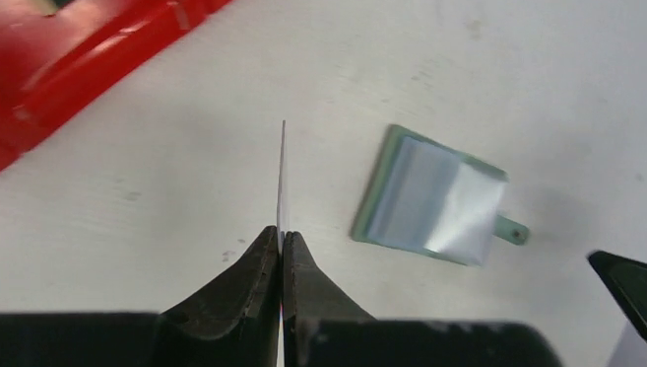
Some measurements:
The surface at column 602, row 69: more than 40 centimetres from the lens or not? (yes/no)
Yes
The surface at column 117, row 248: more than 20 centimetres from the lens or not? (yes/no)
Yes
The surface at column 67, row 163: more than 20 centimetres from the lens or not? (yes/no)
Yes
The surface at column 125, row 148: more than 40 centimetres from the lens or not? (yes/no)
No
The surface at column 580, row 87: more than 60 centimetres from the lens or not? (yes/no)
No
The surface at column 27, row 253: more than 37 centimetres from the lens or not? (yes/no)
No
